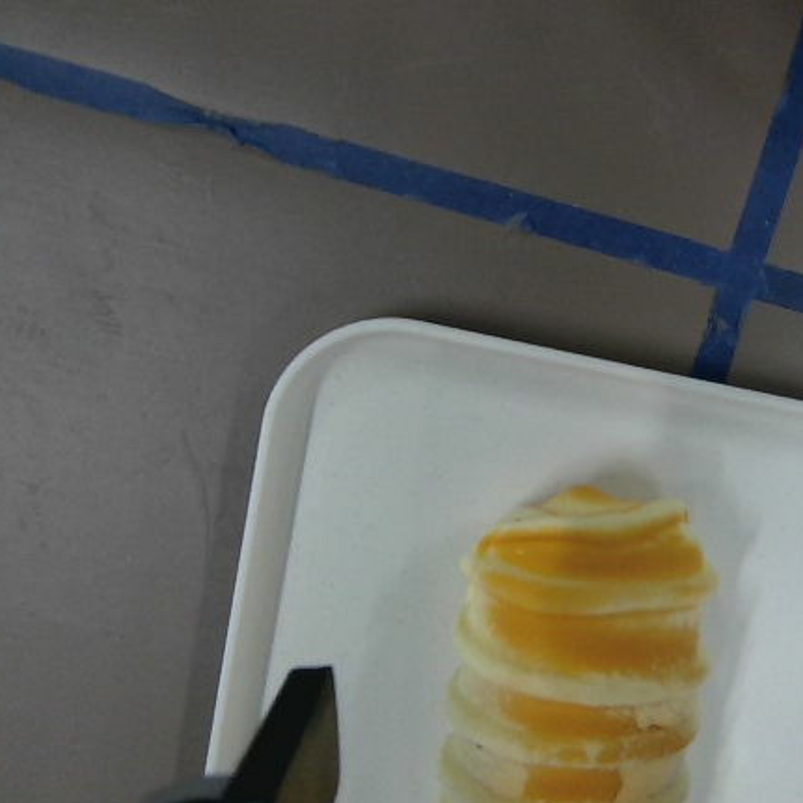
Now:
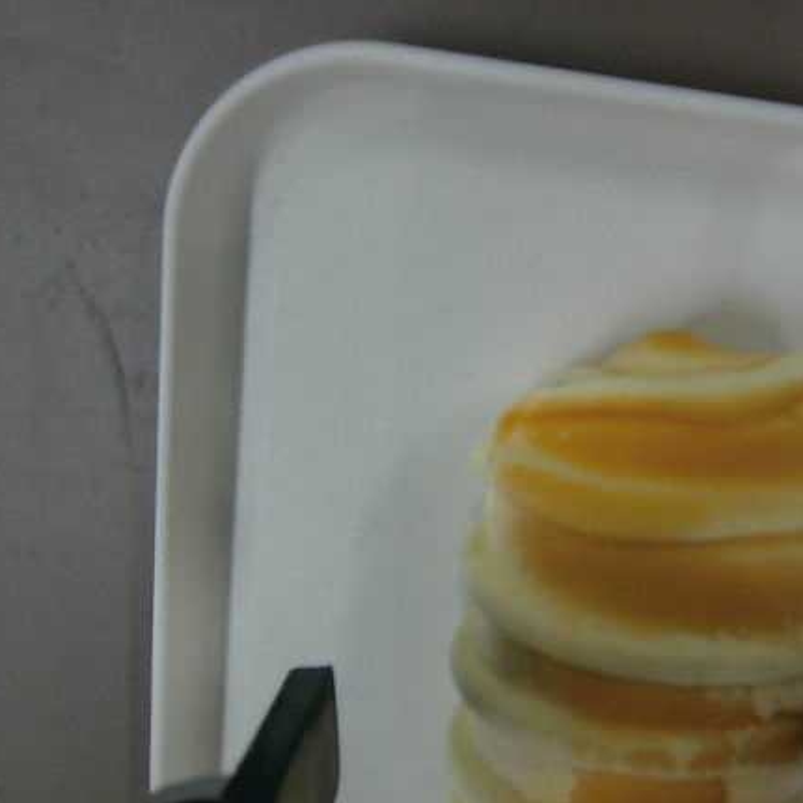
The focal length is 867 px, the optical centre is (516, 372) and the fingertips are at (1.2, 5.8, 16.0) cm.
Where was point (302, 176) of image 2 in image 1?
[349, 388]
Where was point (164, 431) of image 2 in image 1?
[246, 551]
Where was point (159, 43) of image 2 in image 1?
[258, 301]
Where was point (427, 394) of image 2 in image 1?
[421, 527]
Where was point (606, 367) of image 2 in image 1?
[544, 509]
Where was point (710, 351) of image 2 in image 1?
[607, 500]
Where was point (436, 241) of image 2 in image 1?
[434, 432]
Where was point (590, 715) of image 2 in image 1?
[535, 726]
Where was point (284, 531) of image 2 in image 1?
[316, 618]
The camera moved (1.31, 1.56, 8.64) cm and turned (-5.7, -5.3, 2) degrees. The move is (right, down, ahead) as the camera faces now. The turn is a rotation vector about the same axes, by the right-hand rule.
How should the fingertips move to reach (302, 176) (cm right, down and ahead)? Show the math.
Same point in image 1: (349, 388)
Lens distortion: small
Corrected for the turn = (349, 388) rotated by (5.7, 5.3, -2) degrees = (430, 306)
Parallax in y = 306 - 176 = 130 px
Pixels from centre = 306 - 372 = -66 px
Depth = (focal length * move down - pixels from centre * move ahead) / parallax = (867 * 1.56 - (-66) * 8.64) / 130 = (1352.52 - (-570.24)) / 130 = 1922.76 / 130 = 14.8 cm
Right of the camera = (x - centre x) * depth / focal length = (302 - 516) * 14.8 / 867 = -3.7 cm
Down from the camera = (y - centre y) * depth / focal length = (176 - 372) * 14.8 / 867 = -3.3 cm
From the fingertips = (right, down, depth) - fingertips = (-3.7, -3.3, 14.8) - (1.2, 5.8, 16.0) = (-4.9, -9.1, -1.2) cm
Would closing now pinch that exact spot? no
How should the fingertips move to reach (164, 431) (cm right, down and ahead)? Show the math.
Same point in image 1: (246, 551)
Lens distortion: small
Corrected for the turn = (246, 551) rotated by (5.7, 5.3, -2) degrees = (340, 467)
Parallax in x = 340 - 164 = 176 px
Pixels from centre = 340 - 516 = -176 px
Depth = (focal length * move right - pixels from centre * move ahead) / parallax = (867 * 1.31 - (-176) * 8.64) / 176 = (1135.77 - (-1520.64)) / 176 = 2656.41 / 176 = 15.1 cm
Right of the camera = (x - centre x) * depth / focal length = (164 - 516) * 15.1 / 867 = -6.1 cm
Down from the camera = (y - centre y) * depth / focal length = (431 - 372) * 15.1 / 867 = 1.0 cm
From the fingertips = (right, down, depth) - fingertips = (-6.1, 1.0, 15.1) - (1.2, 5.8, 16.0) = (-7.3, -4.8, -0.9) cm
Would closing now pinch that exact spot? no
